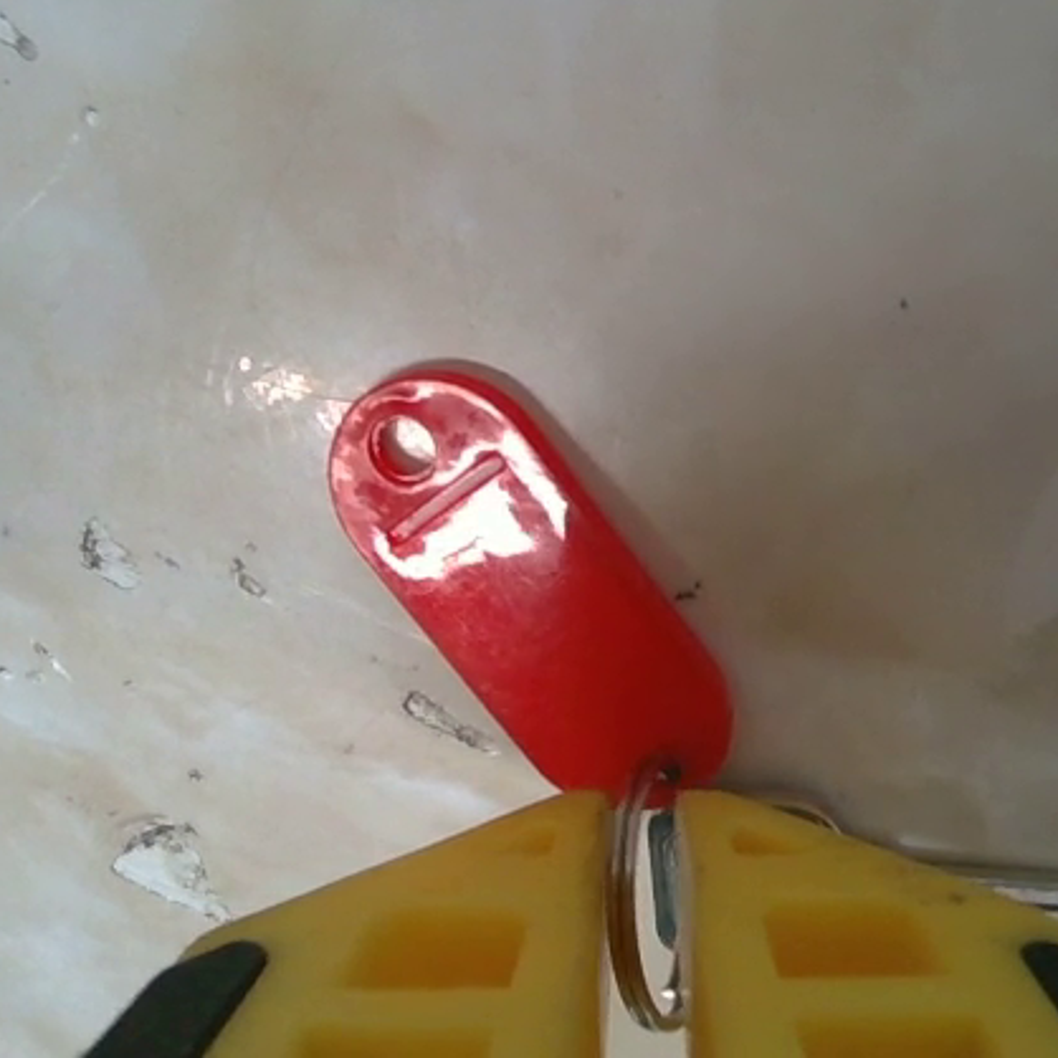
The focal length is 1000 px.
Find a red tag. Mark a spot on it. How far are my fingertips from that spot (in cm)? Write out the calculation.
Where the fingertips would meet: at (647, 837), depth ~ 9.3 cm
Red tag: at (527, 580), depth ~ 9.4 cm
Ahead = object depth - fingertip depth = 9.4 - 9.3 = 0.1 cm
Right of the fingertips ~ -1.1 cm
Down from the fingertips ~ -2.4 cm
Straight-line distance = sqrt(ahead**2 + right**2 + down**2) = sqrt(0.1**2 + (-1.1)**2 + (-2.4)**2) = 2.6 cm
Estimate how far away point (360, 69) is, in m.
0.082
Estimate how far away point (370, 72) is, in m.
0.081
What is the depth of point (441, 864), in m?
0.075
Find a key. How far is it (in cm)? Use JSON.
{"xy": [1046, 884], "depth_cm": 9.7}
